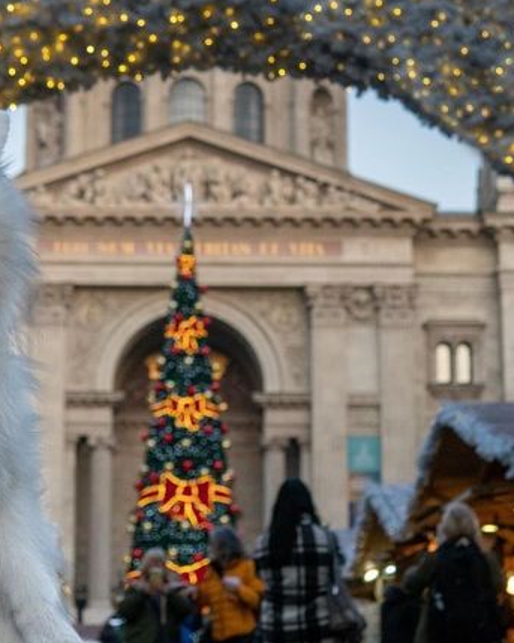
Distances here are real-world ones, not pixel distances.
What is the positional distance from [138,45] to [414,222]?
35.9 m

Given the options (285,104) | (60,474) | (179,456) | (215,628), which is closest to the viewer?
(215,628)

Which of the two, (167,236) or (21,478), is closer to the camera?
(21,478)

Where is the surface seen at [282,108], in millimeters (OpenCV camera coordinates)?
(802, -6702, 47789)

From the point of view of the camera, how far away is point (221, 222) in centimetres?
4223

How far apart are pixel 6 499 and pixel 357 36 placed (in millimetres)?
5152

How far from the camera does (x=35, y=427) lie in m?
2.64

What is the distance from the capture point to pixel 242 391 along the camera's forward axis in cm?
4419

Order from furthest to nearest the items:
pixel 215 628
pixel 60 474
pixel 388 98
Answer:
1. pixel 60 474
2. pixel 215 628
3. pixel 388 98

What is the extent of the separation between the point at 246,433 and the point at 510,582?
28304mm

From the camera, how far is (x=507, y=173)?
24.6ft

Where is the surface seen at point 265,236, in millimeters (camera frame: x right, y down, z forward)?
(250, -2392, 42547)

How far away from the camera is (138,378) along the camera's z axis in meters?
44.3

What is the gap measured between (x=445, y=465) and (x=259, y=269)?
2836 cm

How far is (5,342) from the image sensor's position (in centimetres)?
252

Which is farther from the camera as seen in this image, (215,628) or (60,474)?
(60,474)

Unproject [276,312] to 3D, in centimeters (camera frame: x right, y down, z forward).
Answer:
(54, -25, 4246)

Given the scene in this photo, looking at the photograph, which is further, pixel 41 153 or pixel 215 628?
pixel 41 153

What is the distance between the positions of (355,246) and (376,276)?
3.46 feet

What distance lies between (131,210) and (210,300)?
334 centimetres

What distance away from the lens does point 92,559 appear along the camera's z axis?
40.4 metres

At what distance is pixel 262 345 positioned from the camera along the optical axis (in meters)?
42.1

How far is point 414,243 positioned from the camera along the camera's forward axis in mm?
43379
